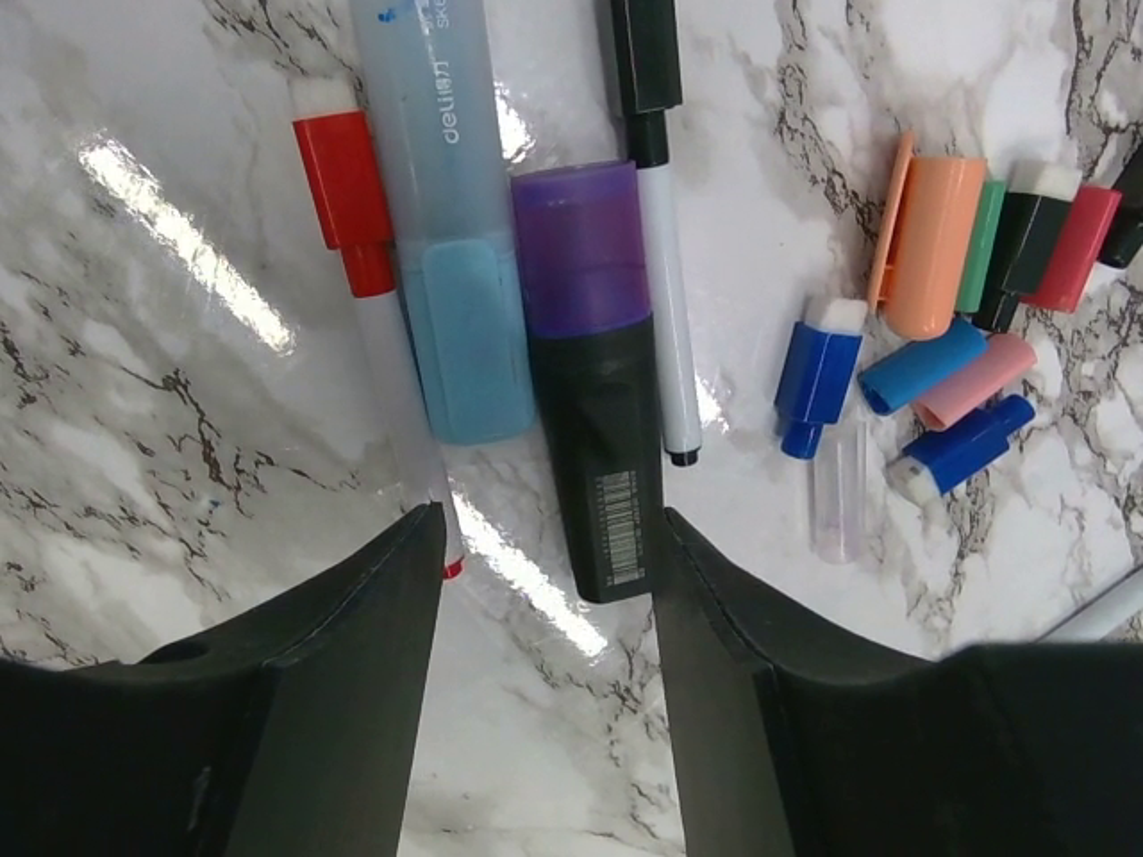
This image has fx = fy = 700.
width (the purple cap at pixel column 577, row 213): 1.0 inches
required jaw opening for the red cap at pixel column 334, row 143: 0.5 inches
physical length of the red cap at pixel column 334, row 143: 1.3 inches
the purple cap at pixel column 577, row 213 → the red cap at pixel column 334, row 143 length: 1.8 inches
